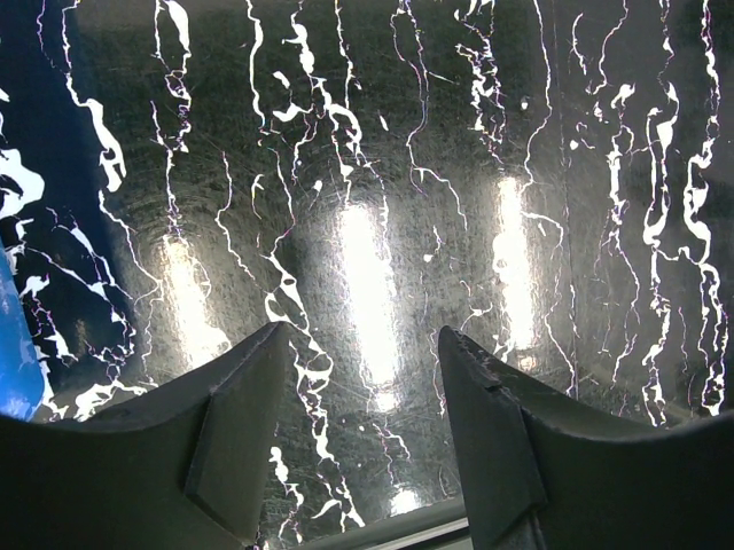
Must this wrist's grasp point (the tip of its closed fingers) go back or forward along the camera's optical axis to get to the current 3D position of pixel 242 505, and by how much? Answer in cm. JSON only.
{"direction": "back", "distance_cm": 4.9}

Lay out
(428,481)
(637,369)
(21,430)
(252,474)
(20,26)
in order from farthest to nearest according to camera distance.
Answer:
1. (637,369)
2. (428,481)
3. (20,26)
4. (252,474)
5. (21,430)

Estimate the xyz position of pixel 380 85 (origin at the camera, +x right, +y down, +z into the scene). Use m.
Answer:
(0.007, -0.125, 0.287)

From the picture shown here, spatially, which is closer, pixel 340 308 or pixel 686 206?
pixel 340 308

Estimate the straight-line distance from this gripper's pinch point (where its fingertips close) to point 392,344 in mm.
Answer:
174

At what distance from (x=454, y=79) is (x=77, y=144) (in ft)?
0.78

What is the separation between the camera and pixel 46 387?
275 millimetres

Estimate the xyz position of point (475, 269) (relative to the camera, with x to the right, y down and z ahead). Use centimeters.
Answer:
(7.7, -0.7, 32.4)

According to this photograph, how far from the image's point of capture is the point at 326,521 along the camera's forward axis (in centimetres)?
33.4

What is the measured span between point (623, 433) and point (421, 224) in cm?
25.4

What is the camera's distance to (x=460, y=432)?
118 mm

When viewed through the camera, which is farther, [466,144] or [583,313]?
[583,313]

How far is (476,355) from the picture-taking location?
0.371 feet

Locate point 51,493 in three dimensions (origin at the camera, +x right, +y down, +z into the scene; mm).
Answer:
(-33, 22, 45)

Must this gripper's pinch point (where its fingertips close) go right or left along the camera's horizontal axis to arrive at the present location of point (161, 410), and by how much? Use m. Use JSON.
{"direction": "left", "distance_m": 0.033}

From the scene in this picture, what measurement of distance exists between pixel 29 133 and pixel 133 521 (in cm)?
27.5

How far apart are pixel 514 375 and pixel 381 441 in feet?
0.83

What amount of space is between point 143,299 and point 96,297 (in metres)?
0.03

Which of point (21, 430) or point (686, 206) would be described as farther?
point (686, 206)

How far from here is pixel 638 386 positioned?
1.232ft

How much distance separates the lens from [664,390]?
1.254ft

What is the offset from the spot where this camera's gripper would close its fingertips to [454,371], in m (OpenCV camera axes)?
(0.026, 0.007, -0.022)

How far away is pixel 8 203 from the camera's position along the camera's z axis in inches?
10.01

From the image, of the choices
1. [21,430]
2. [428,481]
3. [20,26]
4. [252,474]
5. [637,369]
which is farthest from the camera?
[637,369]

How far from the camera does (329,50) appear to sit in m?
0.28

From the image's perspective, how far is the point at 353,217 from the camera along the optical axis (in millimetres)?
299

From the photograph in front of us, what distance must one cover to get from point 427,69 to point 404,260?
0.13 metres
